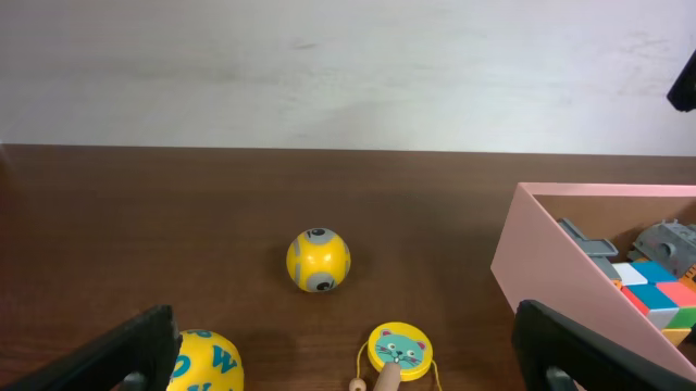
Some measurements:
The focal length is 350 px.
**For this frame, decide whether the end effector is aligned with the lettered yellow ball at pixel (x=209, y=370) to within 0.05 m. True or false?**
false

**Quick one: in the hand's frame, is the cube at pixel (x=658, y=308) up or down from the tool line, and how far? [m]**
The TCP, moving up or down in the gripper's own frame to center on the cube at pixel (x=658, y=308), needs to go 0.12 m down.

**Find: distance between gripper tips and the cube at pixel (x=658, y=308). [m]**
0.29 m.

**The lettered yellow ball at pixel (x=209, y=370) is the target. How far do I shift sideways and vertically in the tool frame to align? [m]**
The gripper should go 0.08 m left and 0.10 m down.

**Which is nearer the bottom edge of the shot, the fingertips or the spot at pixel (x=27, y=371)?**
The spot at pixel (x=27, y=371) is nearer the bottom of the shot than the fingertips.

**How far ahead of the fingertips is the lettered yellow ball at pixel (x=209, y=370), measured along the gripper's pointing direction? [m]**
0.06 m along the approach axis.

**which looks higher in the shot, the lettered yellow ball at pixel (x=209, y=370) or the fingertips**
In the shot, the fingertips appear higher than the lettered yellow ball at pixel (x=209, y=370).

